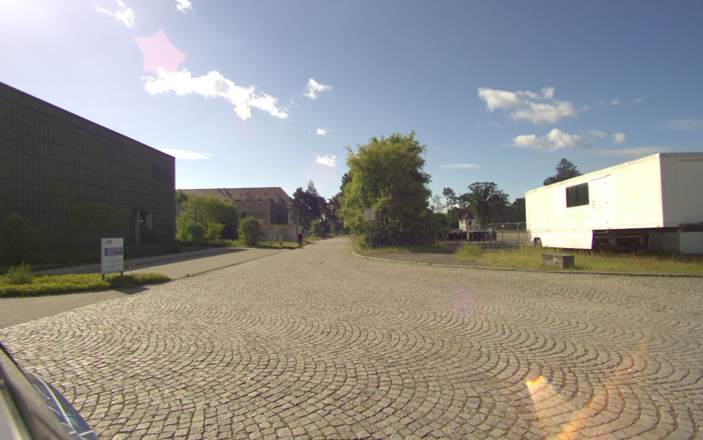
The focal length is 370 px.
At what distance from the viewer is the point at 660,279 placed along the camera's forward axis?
33.1ft

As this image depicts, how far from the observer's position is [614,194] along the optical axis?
14.4 m

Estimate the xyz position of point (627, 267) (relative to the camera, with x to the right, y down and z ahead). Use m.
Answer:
(9.26, 1.57, 12.03)

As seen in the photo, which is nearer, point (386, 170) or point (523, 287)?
point (523, 287)

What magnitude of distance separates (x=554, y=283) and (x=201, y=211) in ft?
164

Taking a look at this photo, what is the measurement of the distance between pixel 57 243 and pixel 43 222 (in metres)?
4.38

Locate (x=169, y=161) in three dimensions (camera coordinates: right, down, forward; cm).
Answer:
(-2034, -641, 4203)

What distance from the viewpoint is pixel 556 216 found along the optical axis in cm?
1897

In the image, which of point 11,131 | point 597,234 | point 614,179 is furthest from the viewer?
point 11,131

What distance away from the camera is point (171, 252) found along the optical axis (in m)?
27.8

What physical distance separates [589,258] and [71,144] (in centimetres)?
3364

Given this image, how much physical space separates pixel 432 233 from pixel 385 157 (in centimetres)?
672

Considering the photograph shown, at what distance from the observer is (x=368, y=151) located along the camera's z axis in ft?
87.0

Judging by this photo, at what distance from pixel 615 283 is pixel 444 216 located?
16291mm

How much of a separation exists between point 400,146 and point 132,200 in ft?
83.9

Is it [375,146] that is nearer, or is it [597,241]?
[597,241]

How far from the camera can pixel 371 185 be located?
27.5 m

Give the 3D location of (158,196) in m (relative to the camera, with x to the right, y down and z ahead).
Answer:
(-20.31, -2.33, 39.57)

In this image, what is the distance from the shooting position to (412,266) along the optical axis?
16109mm

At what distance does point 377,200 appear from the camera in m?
25.4

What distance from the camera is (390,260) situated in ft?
61.1

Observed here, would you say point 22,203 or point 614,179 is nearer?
point 614,179

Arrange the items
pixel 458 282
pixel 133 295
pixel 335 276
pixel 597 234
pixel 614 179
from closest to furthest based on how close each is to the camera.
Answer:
1. pixel 133 295
2. pixel 458 282
3. pixel 335 276
4. pixel 614 179
5. pixel 597 234
